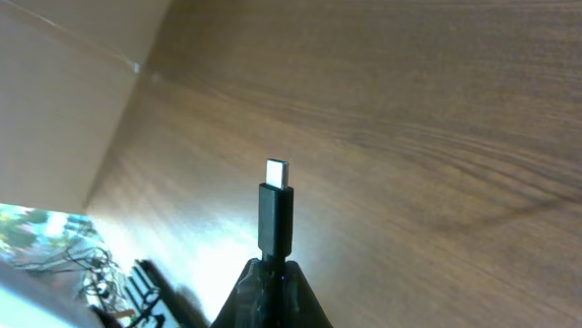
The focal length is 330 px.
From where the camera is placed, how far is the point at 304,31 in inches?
19.05

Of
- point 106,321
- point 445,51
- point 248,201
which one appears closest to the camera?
point 445,51

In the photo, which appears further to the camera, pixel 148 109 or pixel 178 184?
pixel 148 109

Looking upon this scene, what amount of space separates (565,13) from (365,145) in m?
0.208

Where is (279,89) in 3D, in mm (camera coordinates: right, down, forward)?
(-17, -109, 482)

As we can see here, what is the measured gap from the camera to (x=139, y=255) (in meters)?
0.597

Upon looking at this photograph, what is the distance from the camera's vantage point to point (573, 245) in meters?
0.251

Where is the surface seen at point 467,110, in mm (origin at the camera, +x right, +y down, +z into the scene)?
(169, -52, 319)

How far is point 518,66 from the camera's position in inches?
11.89

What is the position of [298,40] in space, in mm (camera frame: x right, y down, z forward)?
(10, -185, 487)

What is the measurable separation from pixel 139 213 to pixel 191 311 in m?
0.247

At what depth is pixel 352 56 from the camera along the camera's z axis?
0.418 m

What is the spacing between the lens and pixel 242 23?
1.923ft

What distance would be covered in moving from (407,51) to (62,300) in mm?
451

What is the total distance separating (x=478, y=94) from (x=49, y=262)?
2.724m

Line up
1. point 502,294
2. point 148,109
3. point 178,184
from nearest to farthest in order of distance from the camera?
point 502,294, point 178,184, point 148,109

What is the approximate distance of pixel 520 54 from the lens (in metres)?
0.303

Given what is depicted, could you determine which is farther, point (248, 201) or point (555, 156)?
point (248, 201)

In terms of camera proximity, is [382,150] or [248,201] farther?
[248,201]

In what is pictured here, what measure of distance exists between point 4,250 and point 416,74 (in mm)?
2684

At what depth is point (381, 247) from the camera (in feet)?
1.101

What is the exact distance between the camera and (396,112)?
1.188 ft

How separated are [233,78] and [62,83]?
42.8cm
